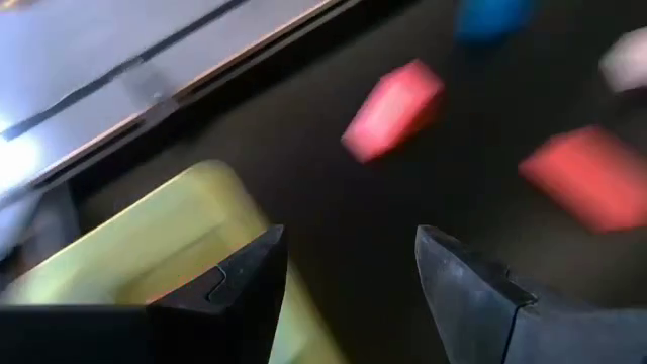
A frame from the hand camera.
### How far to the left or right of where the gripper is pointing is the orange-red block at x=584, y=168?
14.9 cm to the right.

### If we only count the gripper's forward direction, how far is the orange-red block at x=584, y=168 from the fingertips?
9.5 cm.

